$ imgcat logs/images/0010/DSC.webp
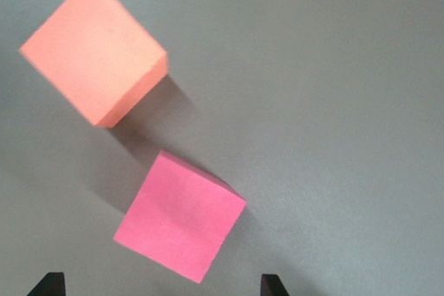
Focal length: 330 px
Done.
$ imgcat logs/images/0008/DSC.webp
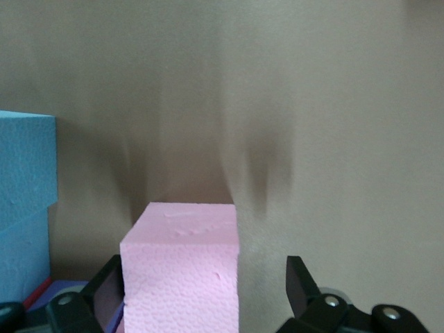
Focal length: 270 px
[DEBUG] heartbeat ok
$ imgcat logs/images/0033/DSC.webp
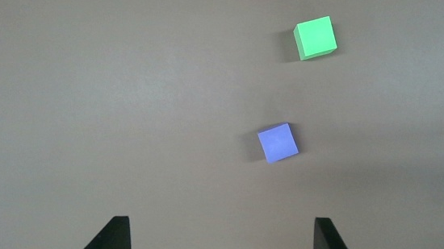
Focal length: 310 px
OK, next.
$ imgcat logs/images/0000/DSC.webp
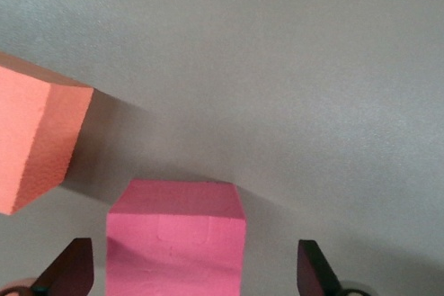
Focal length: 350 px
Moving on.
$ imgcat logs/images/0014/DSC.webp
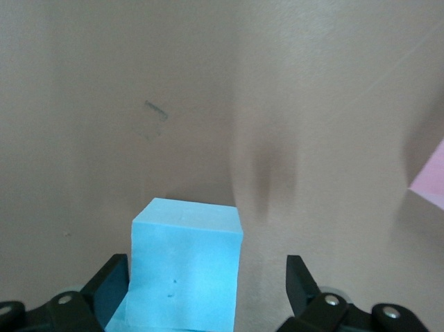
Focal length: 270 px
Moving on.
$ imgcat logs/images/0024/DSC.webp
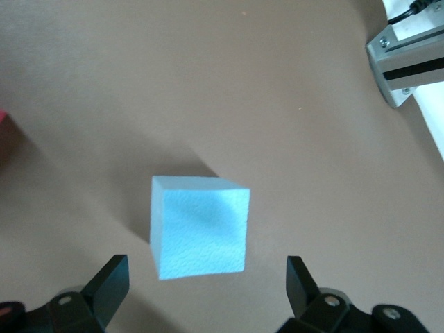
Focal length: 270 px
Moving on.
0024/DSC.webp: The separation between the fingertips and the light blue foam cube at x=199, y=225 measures 0.03 m.
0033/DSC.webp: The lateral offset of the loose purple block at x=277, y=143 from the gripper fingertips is 0.08 m to the right.
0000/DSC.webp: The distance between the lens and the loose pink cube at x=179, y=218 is 0.15 m.
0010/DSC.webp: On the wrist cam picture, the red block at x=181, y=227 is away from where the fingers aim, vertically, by 0.02 m up.
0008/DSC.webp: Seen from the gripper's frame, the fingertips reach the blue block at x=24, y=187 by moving 0.10 m to the left, 0.05 m up and 0.01 m back.
